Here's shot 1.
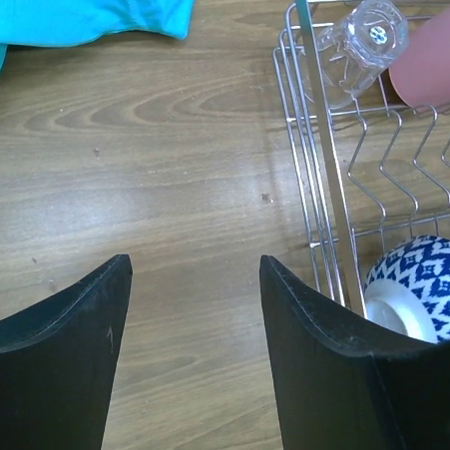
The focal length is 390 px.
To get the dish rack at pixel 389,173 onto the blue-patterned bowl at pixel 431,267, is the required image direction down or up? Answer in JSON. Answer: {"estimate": "down"}
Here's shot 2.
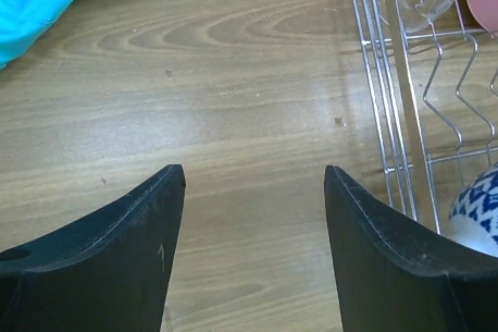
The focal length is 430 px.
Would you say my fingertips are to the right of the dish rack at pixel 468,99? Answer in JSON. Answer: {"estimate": false}
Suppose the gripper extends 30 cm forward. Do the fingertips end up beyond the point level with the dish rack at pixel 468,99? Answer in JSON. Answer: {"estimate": true}
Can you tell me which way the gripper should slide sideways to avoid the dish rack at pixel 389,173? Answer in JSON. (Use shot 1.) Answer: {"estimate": "left"}
